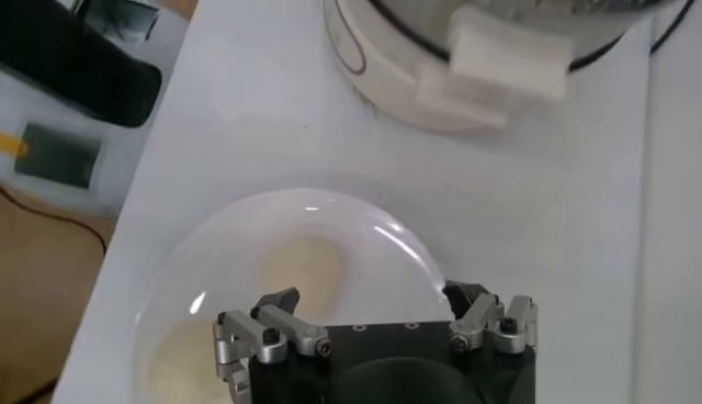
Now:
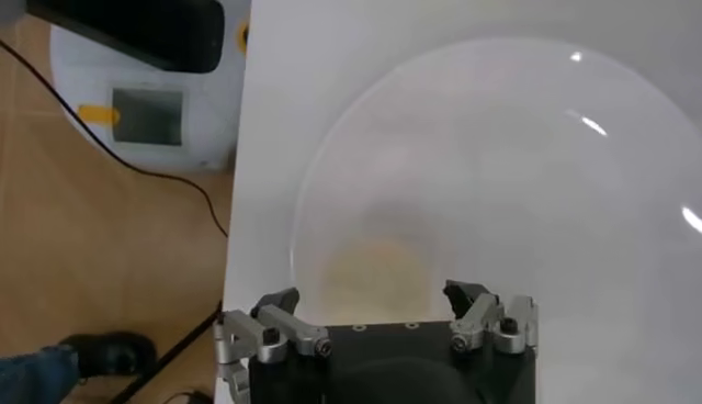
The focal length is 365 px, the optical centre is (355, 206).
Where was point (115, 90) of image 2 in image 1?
[30, 125]
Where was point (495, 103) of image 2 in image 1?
[318, 231]
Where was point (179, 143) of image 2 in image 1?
[86, 186]
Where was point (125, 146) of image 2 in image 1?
[25, 179]
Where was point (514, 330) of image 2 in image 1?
on the gripper
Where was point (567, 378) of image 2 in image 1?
out of view
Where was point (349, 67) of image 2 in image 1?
[219, 184]
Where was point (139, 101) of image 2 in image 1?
[53, 140]
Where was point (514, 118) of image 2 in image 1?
[331, 243]
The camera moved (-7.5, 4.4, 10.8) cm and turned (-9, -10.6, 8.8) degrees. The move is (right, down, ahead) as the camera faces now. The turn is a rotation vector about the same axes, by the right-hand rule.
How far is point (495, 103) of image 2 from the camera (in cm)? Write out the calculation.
Same point in image 1: (318, 231)
Lens distortion: small
Without the rotation = (318, 231) rotated by (9, 10.6, -8.8) degrees = (385, 174)
Disparity in x = 385 - 495 = -110 px
Pixels from centre = 385 - 355 = 30 px
Depth = (focal length · move right - pixels from centre · move ahead) / disparity = (365 · (-7.5) - 30 · 10.8) / (-110) = (-2737.5 - 324) / (-110) = -3061.5 / (-110) = 27.8 cm
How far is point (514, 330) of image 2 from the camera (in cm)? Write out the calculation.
Same point in image 1: it moves with the camera, so can't triangulate
Estimated depth ≈ 15.0 cm
